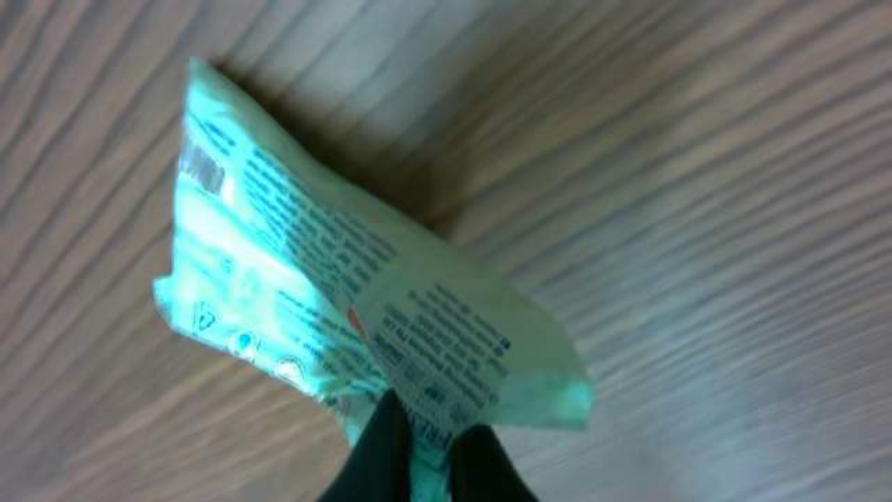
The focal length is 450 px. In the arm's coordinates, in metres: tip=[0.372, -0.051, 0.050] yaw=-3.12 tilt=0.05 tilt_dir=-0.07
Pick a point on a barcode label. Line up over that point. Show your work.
Barcode label: pixel (200, 168)
Where the gripper would land: (451, 283)
Error right in the picture ≈ -0.070 m
Error up in the picture ≈ 0.041 m
Picture right, in the arm's axes = (cos(yaw), sin(yaw)) = (cos(-3.12), sin(-3.12)) = (-1.000, -0.022)
Picture up, in the arm's axes = (-sin(yaw), cos(yaw)) = (0.022, -1.000)
Move = error right × picture right + error up × picture up = -0.070 × (-1.000, -0.022) + 0.041 × (0.022, -1.000) = (0.071, -0.039) m
Target = tip + move = (0.372, -0.051) + (0.071, -0.039) = (0.443, -0.090) m
Distance to move = √(0.071² + (-0.039)²) = 0.081 m
Lined up before the move (within 0.02 m)? 0.081 ≥ 0.02, so no
